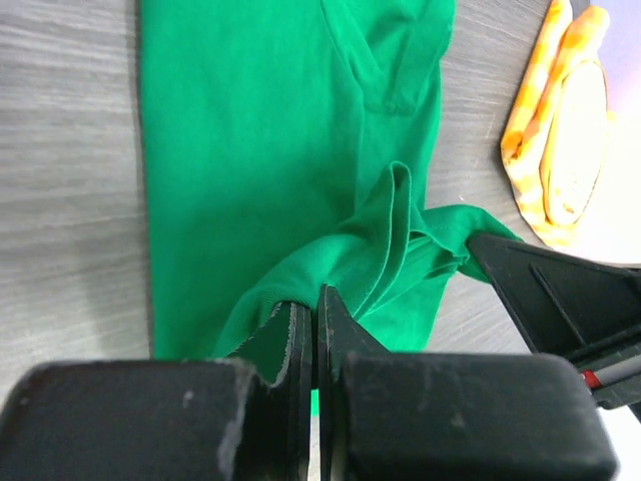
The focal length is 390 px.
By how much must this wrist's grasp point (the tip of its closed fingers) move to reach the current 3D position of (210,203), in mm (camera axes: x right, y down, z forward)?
(-52, -38, 49)

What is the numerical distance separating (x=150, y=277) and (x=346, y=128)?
13.9cm

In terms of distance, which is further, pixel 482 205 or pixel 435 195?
pixel 482 205

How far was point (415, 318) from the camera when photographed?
28.4 centimetres

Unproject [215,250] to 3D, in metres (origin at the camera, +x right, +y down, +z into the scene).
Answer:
(-0.055, 0.004, 0.203)

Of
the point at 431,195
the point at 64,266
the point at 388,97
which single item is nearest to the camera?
the point at 64,266

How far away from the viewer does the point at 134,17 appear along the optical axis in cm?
16.5

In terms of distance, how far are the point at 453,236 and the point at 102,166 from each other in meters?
0.181

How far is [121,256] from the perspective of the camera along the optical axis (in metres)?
0.179

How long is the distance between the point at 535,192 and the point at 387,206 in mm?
299

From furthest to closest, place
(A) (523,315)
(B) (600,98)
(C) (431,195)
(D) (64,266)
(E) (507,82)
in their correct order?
(B) (600,98)
(E) (507,82)
(C) (431,195)
(A) (523,315)
(D) (64,266)

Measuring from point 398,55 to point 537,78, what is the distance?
0.765ft

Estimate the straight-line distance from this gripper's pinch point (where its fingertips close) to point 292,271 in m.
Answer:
0.016

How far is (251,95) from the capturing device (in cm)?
20.1

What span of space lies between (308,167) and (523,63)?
0.311 metres

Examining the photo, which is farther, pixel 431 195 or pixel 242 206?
pixel 431 195

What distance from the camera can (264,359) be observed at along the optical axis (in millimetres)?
76

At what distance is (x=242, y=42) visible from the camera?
193 millimetres

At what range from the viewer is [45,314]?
0.163m

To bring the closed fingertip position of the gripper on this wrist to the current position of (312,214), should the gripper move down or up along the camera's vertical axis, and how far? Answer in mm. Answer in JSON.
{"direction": "up", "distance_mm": 35}

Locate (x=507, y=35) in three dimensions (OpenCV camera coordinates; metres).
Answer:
(0.178, -0.198, 0.372)

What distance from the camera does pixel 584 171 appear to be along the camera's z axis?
51.9 cm

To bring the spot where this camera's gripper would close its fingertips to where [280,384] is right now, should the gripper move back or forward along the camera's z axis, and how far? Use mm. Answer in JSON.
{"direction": "back", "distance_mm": 107}

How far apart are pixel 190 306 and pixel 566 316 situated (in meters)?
0.196

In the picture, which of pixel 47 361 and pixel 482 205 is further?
pixel 482 205

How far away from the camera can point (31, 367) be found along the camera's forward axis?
0.163 meters

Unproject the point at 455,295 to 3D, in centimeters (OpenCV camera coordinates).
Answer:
(13.5, 5.3, 39.7)
